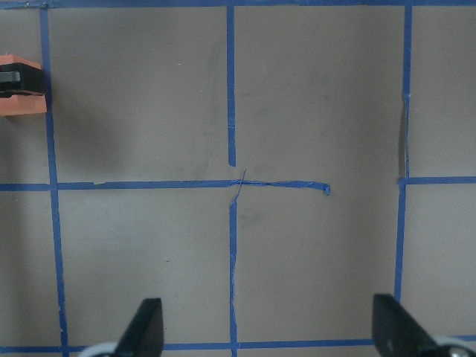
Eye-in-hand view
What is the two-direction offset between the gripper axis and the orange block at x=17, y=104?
It's 281 millimetres to the left and 121 millimetres up in the gripper's frame.
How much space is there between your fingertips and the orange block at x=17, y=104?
Close to 405 millimetres.
